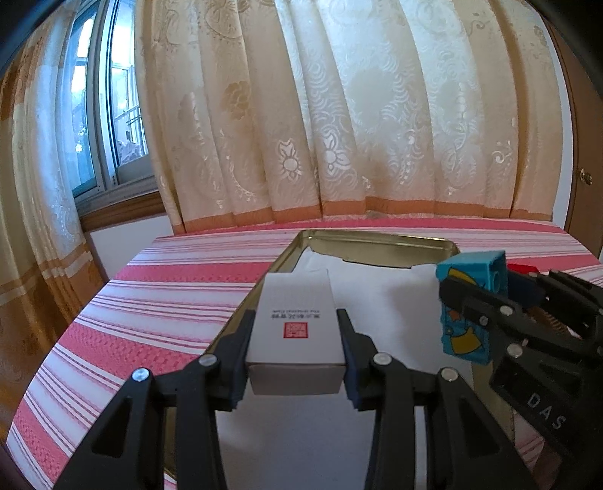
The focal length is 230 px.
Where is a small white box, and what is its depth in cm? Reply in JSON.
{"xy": [296, 351], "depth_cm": 8.8}
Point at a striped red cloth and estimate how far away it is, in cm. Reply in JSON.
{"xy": [158, 315], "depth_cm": 24.6}
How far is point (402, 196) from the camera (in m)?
0.415
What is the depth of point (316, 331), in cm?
9.8
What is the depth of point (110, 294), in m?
0.292
